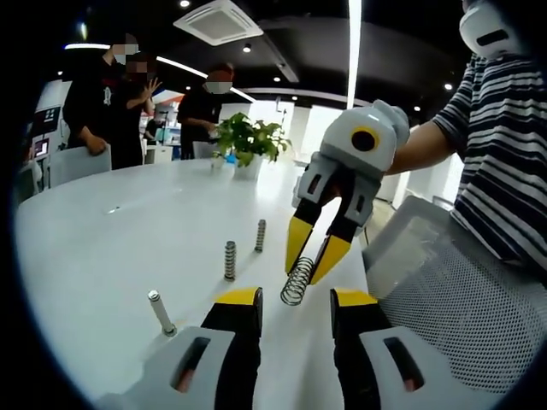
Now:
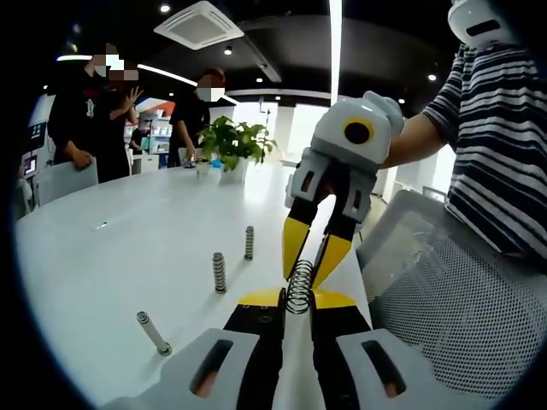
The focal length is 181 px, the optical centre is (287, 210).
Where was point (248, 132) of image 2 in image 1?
[264, 130]
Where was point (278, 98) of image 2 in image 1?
[294, 98]
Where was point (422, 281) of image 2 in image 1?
[423, 284]
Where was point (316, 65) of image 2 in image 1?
[334, 67]
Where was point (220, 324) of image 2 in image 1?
hidden
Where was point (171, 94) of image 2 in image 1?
[188, 87]
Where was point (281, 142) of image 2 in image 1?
[296, 142]
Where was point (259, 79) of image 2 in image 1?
[276, 79]
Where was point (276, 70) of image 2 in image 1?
[294, 70]
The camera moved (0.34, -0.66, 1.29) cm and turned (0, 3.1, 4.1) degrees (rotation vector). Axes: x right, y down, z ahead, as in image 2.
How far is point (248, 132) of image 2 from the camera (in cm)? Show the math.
Match in image 1: (264, 130)
Lens distortion: too large to triangulate
Depth by eye ≈ 77.9 cm
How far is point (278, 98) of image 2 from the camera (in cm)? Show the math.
Match in image 1: (294, 98)
Lens distortion: too large to triangulate
Depth by eye ≈ 433.8 cm
